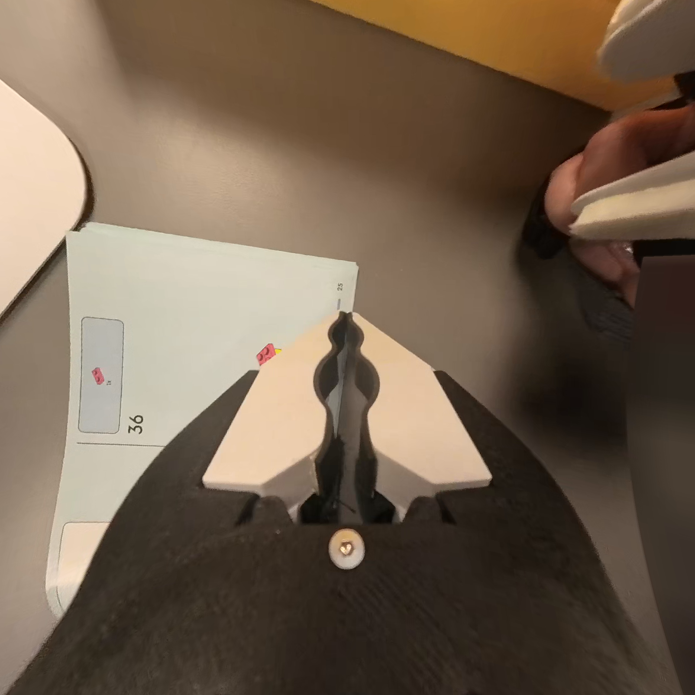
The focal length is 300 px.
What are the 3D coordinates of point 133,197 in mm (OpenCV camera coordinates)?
(-95, -67, 134)

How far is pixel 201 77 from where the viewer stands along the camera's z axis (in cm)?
13.0

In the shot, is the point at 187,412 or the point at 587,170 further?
the point at 187,412

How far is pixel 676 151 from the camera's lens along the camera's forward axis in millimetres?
95

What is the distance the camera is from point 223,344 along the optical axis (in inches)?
5.83

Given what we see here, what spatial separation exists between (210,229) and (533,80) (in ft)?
0.578

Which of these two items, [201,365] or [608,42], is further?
[201,365]

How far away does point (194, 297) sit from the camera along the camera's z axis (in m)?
0.143

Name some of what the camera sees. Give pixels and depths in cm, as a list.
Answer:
- grey table (264, 143): 13.8 cm
- open instruction booklet (194, 297): 14.3 cm

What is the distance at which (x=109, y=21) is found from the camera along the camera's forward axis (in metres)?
0.123

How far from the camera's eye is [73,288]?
0.135 m

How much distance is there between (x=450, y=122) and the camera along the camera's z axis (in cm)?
14.8

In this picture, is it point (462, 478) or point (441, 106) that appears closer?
point (462, 478)

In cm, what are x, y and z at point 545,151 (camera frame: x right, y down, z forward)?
(10.6, -10.4, 15.7)

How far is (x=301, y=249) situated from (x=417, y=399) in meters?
0.098

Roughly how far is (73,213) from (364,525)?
6.55 inches

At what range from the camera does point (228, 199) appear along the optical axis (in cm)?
13.9

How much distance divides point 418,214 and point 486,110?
6.1cm
